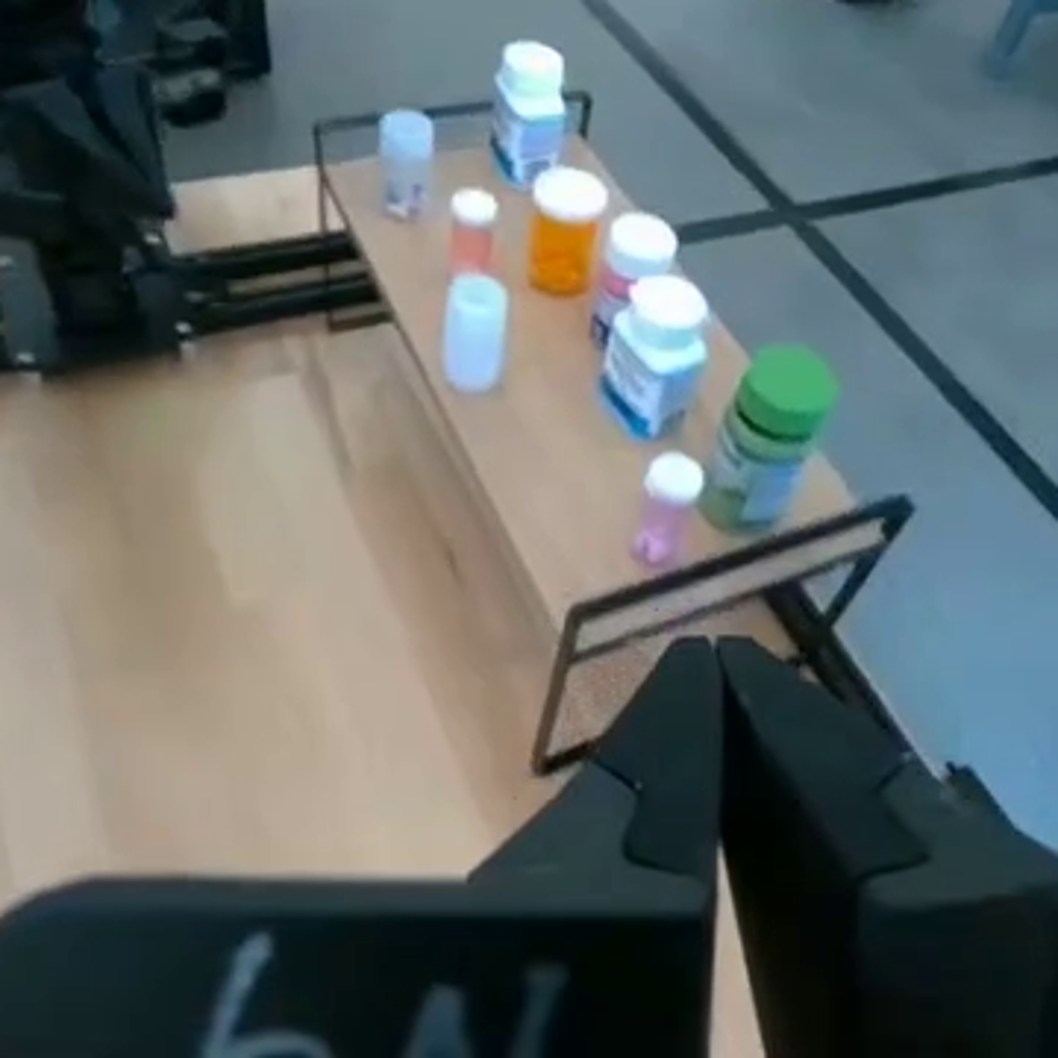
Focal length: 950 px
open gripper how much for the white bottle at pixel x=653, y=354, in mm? ~53 mm
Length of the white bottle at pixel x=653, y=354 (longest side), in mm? ~89 mm
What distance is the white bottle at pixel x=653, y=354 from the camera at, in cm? ~49.7 cm
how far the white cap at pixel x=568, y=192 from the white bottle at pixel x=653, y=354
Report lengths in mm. ~137 mm
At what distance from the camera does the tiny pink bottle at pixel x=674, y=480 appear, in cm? ~44.6 cm
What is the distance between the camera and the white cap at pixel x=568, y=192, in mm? ~565 mm
